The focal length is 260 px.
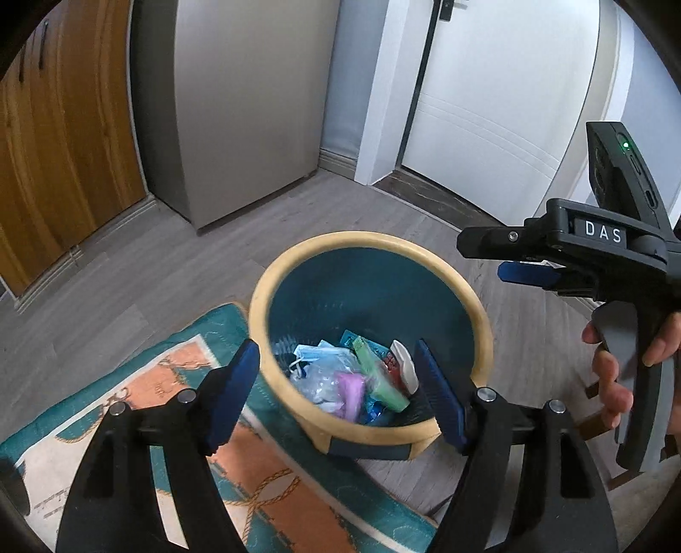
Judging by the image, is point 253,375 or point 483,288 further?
point 483,288

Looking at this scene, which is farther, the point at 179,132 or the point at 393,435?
the point at 179,132

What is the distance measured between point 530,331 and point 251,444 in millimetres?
773

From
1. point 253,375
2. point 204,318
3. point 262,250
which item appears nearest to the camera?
point 253,375

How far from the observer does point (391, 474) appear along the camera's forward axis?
1.156ft

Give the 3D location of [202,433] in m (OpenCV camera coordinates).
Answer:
(-0.041, 0.047, 0.061)

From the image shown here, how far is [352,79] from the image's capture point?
0.749m

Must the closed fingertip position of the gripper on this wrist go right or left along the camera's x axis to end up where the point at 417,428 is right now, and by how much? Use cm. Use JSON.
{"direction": "right", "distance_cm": 6.6}

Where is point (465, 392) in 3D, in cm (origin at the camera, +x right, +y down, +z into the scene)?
(4.4, 3.9, 7.6)

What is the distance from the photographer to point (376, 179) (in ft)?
3.412

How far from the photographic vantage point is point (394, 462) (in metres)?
0.368

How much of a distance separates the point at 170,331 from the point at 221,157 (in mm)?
452

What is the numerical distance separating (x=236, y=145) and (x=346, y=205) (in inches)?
16.67

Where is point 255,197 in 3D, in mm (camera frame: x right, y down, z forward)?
(-262, -259, 784)

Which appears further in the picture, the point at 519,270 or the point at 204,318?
the point at 204,318

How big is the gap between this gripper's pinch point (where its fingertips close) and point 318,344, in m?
0.298

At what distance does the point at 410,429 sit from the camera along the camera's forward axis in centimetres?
17.9

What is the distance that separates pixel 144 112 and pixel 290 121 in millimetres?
465

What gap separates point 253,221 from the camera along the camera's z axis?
0.754 metres

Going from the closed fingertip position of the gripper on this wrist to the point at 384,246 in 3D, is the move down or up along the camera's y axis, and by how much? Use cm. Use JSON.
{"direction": "up", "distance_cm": 7.7}

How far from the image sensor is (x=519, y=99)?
0.666m

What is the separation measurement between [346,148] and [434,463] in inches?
41.36

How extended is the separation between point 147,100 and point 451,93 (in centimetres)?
113.0

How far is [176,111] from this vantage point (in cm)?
40.6

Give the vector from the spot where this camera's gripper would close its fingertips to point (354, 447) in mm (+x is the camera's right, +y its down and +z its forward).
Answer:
(14, 94, 39)

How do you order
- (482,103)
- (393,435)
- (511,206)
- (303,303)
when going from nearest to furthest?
(393,435) → (303,303) → (482,103) → (511,206)

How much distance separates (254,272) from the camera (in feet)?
2.052
